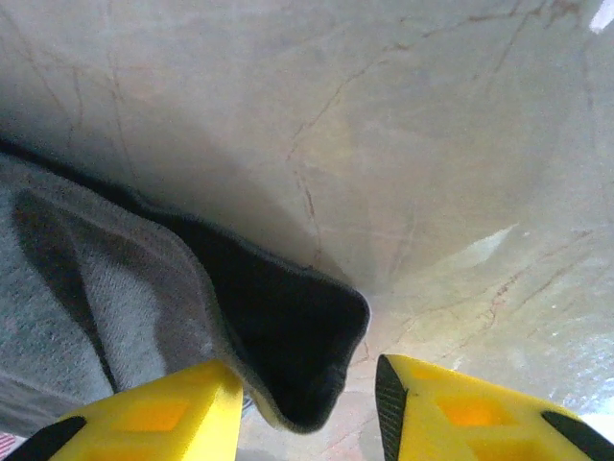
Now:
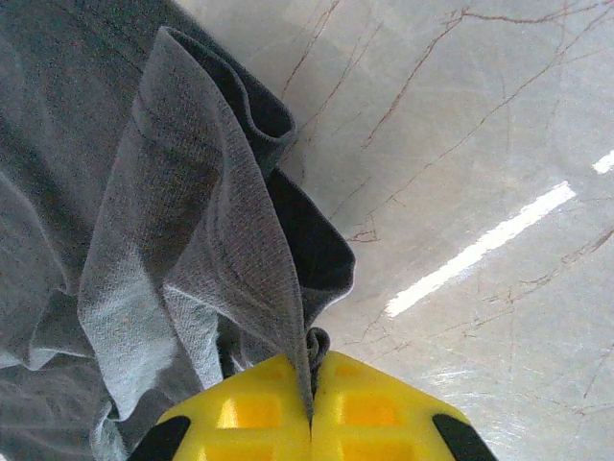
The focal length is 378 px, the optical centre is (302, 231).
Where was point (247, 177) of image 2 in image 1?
moved
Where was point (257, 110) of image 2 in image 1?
moved
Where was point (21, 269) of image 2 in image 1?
out of view
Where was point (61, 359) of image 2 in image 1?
out of view
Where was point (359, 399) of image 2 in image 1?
moved
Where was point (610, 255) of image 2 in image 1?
out of view
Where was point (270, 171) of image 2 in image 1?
moved
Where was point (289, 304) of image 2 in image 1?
moved
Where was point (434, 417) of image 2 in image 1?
on the gripper
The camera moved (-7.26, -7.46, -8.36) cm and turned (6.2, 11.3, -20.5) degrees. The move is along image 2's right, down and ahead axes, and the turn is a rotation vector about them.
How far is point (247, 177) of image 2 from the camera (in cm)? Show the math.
Match in image 1: it moved, so can't triangulate
Estimated depth ~ 8.5 cm
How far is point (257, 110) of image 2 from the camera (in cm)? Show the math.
Match in image 1: it moved, so can't triangulate
Estimated depth ~ 10.5 cm
